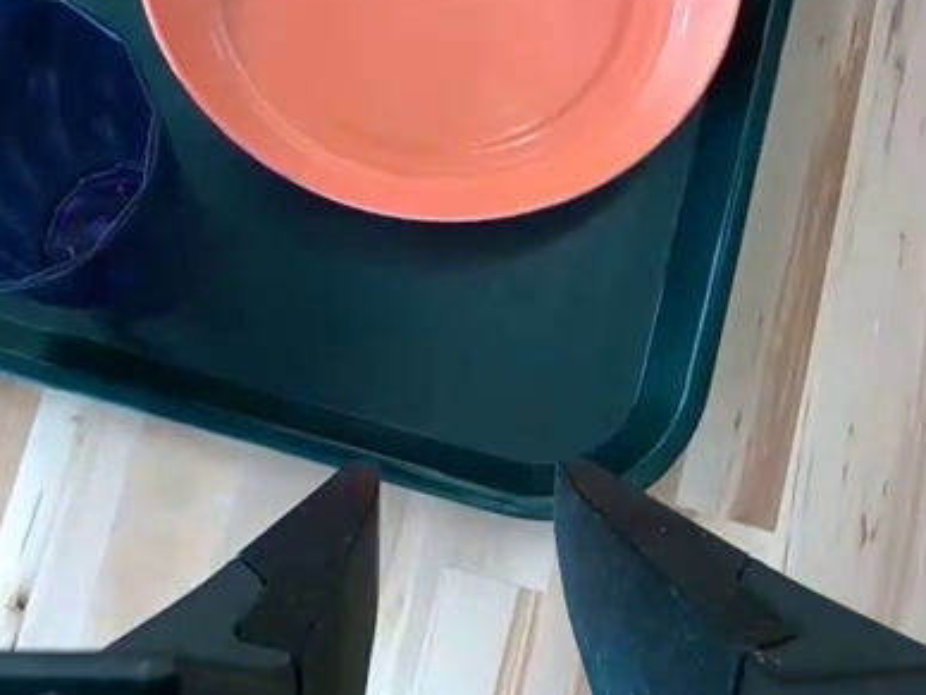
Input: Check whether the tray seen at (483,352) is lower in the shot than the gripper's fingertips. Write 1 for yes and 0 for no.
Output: 0
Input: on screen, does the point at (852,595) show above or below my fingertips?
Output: below
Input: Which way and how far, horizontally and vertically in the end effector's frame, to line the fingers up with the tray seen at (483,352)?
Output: 22 mm to the right; 52 mm down
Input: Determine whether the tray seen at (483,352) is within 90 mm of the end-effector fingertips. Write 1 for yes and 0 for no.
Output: 0
